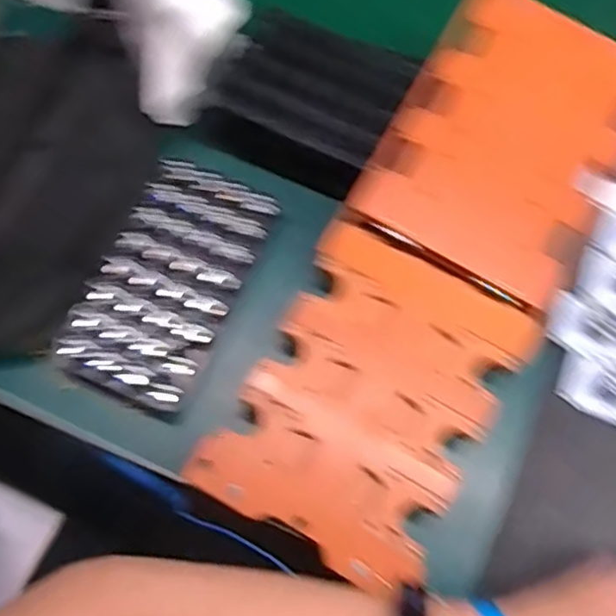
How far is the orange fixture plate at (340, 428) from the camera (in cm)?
48.5
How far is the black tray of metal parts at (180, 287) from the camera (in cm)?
52.4
